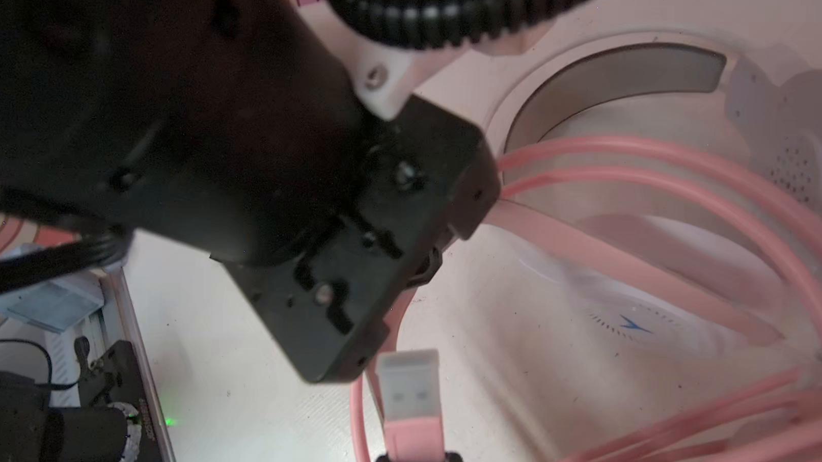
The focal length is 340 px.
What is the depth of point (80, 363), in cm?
38.4
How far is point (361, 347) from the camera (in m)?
0.08
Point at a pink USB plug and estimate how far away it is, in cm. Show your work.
Position in the image: (403, 434)
Edge pixels: (384, 439), (443, 435)
Span in the image = sqrt((443 - 384)**2 + (439 - 435)**2) = 59 px
True span ~ 1.4 cm
Distance from the camera = focal length * true span / span in the image = 340 * 1.4 / 59 = 8.1 cm
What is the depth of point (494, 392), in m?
0.24
